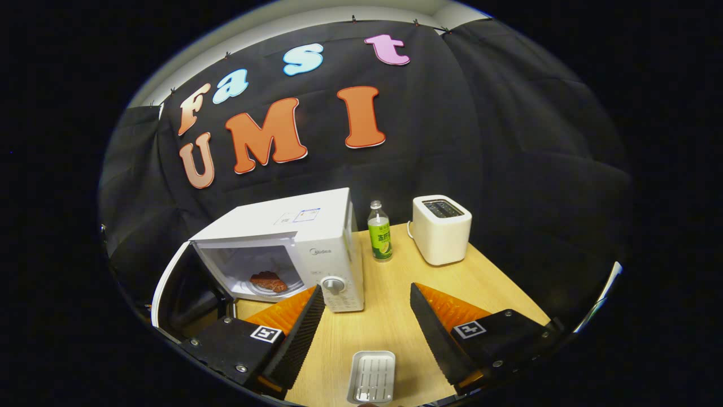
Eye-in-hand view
Operator: Along the viewing direction, how far away is the surface at [404, 130]?
Robot: about 617 mm
Operator: Distance of the surface at [426, 289] from the lens?
Robot: about 124 mm
Operator: Order the surface at [329, 251] and the surface at [454, 246] by distance to the camera: which is closest?
Robot: the surface at [329, 251]
Operator: Is it the case that the surface at [390, 108] lies farther from the camera than the surface at [466, 223]? (yes/no)
Robot: yes
Operator: What's the distance from my viewpoint to the surface at [297, 191]?
Robot: about 678 mm
